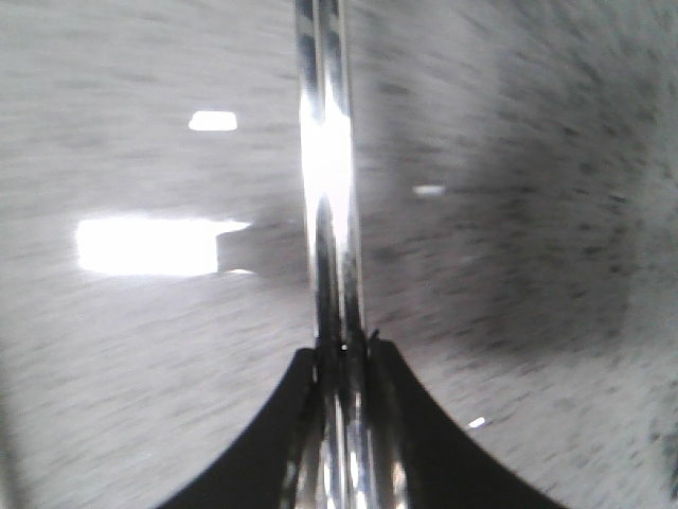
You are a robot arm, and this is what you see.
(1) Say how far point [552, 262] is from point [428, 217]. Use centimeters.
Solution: About 3.7 centimeters.
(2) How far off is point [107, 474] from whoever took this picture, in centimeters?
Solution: Its depth is about 17.5 centimeters.
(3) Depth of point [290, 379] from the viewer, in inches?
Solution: Roughly 3.8 inches from the viewpoint.
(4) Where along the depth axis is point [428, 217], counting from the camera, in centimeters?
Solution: Estimated at 14.6 centimeters.
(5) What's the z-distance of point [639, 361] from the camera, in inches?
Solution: Approximately 6.0 inches.
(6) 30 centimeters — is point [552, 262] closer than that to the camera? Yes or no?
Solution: yes
